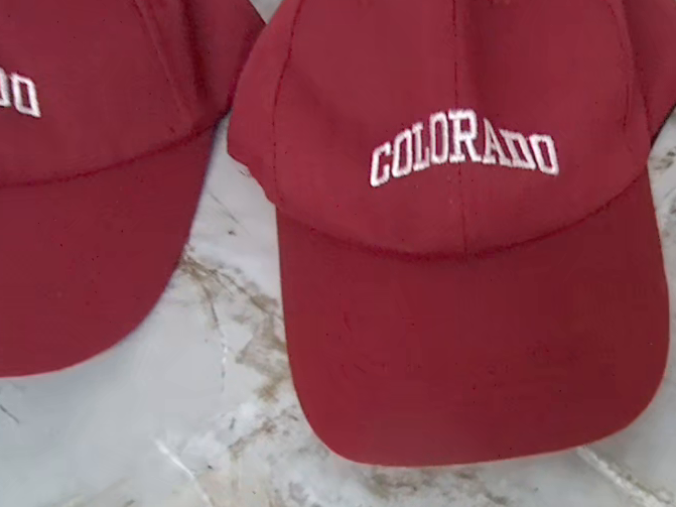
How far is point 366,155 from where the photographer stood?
0.860 ft

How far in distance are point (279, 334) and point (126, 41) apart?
135 mm

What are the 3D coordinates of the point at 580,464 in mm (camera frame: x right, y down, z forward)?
(94, 76, 243)

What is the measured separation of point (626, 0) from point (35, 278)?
0.274 meters

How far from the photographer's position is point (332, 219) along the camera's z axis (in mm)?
274

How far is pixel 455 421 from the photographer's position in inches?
9.78

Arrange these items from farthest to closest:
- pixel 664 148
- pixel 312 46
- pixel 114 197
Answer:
1. pixel 114 197
2. pixel 664 148
3. pixel 312 46

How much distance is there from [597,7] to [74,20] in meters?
0.218

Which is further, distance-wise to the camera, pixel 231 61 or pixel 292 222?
pixel 231 61

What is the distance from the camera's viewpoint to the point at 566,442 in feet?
0.762

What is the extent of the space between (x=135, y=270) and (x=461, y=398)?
0.509ft

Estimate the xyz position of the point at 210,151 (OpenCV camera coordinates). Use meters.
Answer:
(-0.057, -0.043, 0.349)

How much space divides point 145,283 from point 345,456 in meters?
0.123

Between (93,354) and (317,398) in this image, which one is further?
(93,354)

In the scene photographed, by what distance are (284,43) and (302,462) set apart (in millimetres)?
155

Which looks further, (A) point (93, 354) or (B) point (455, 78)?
(A) point (93, 354)

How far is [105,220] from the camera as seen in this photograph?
327mm

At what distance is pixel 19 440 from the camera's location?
0.308 m

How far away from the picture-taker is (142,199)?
0.332 meters

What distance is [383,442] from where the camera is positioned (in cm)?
24.9

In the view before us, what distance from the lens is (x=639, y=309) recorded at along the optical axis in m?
0.249

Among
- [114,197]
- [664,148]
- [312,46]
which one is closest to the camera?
[312,46]

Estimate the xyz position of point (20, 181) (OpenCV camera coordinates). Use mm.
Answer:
(-132, -26, 331)
